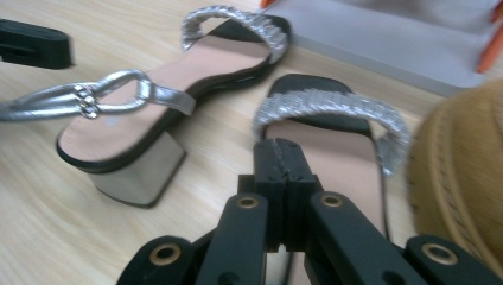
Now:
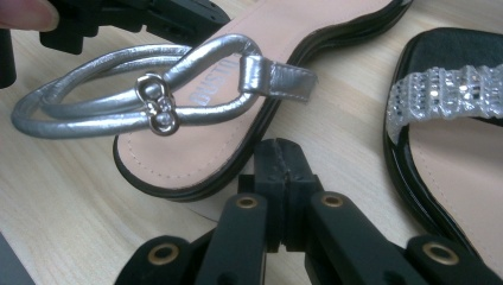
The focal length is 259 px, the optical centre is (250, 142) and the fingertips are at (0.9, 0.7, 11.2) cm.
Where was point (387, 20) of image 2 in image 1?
[262, 72]
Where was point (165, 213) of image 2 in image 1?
[93, 203]
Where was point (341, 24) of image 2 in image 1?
[228, 74]
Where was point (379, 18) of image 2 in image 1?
[255, 71]
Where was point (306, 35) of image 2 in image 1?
[200, 79]
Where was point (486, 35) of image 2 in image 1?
[318, 77]
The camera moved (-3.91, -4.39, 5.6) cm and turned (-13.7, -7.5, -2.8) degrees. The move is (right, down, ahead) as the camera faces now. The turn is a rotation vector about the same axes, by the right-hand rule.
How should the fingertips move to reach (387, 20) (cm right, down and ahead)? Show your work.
Match in image 1: (262, 72)
Lens distortion: small
With the camera's turn undone = (262, 72) rotated by (13.7, 7.5, 2.8) degrees = (305, -1)
Parallax in x = 305 - 387 = -82 px
Pixels from centre = 305 - 250 = 55 px
Depth = (focal length × move right - pixels from centre × move ahead) / parallax = (259 × (-3.91) - 55 × 5.6) / (-82) = (-1012.69 - 308) / (-82) = -1320.69 / (-82) = 16.1 cm
Right of the camera = (x - centre x) × depth / focal length = (387 - 250) × 16.1 / 259 = 8.5 cm
Down from the camera = (y - centre y) × depth / focal length = (20 - 142) × 16.1 / 259 = -7.6 cm
From the fingertips = (right, down, depth) - fingertips = (8.5, -7.6, 16.1) - (0.9, 0.7, 11.2) = (7.6, -8.3, 4.9) cm
Is that point where the fingertips would close? no
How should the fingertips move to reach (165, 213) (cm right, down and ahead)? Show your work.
Match in image 1: (93, 203)
Lens distortion: small
With the camera's turn undone = (93, 203) rotated by (13.7, 7.5, 2.8) degrees = (138, 132)
Parallax in y = 132 - 213 = -81 px
Pixels from centre = 132 - 142 = -10 px
Depth = (focal length × move down - pixels from centre × move ahead) / parallax = (259 × (-4.39) - (-10) × 5.6) / (-81) = (-1137.01 - (-56)) / (-81) = -1081.01 / (-81) = 13.3 cm
Right of the camera = (x - centre x) × depth / focal length = (165 - 250) × 13.3 / 259 = -4.4 cm
Down from the camera = (y - centre y) × depth / focal length = (213 - 142) × 13.3 / 259 = 3.6 cm
From the fingertips = (right, down, depth) - fingertips = (-4.4, 3.6, 13.3) - (0.9, 0.7, 11.2) = (-5.3, 2.9, 2.1) cm
Is that point where the fingertips would close? no
